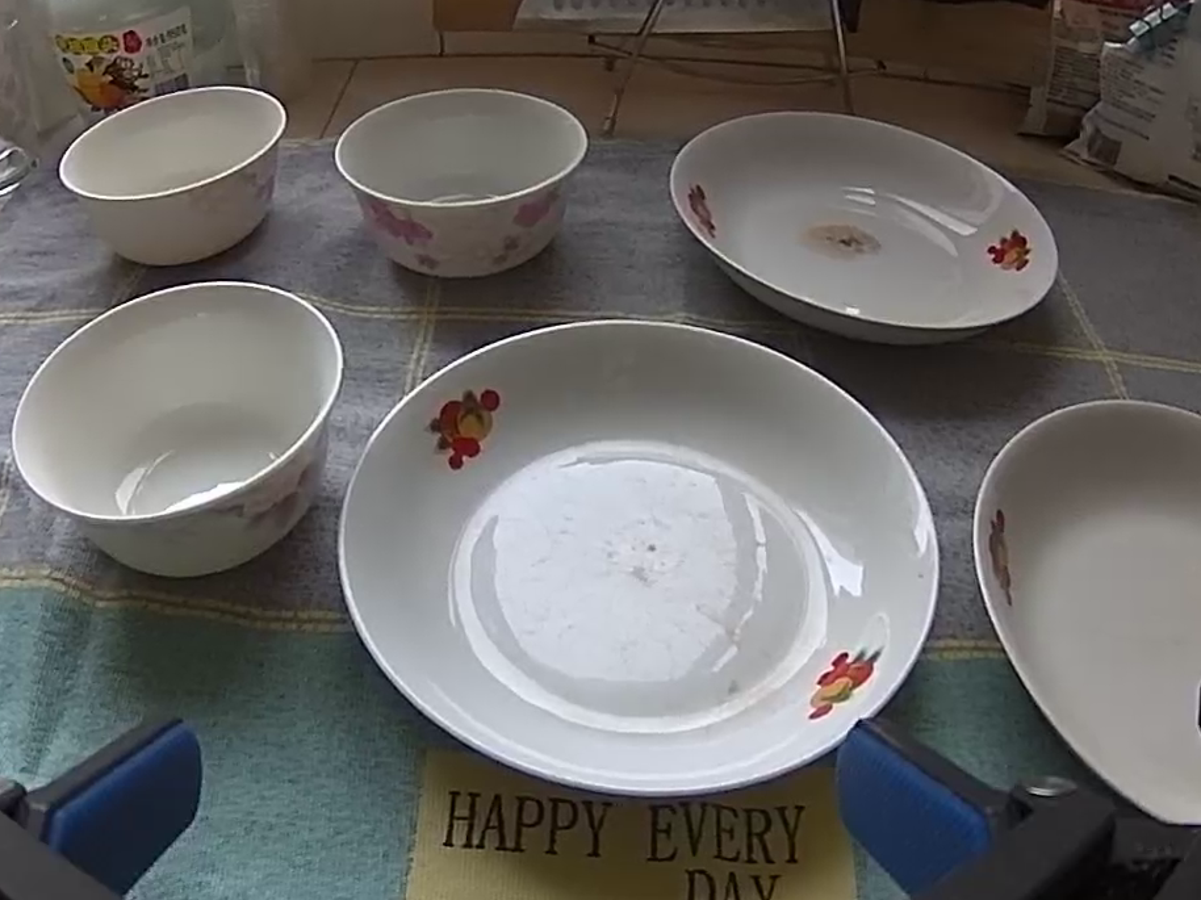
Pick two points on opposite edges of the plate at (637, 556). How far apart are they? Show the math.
Actual span ≈ 17.6 cm
Edge pixels: (345, 508), (933, 606)
Span in the image = √((933 - 345)² + (606 - 508)²) = 596 px
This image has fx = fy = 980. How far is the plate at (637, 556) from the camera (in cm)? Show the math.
Depth = focal length · actual span / span in the image = 980 · 17.6 / 596 = 28.9 cm
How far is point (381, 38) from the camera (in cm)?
58.9
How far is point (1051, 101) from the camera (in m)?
0.509
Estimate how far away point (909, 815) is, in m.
0.116
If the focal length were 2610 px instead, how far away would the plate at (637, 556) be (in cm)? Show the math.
Depth = focal length · actual span / span in the image = 2610 · 17.6 / 596 = 77.1 cm
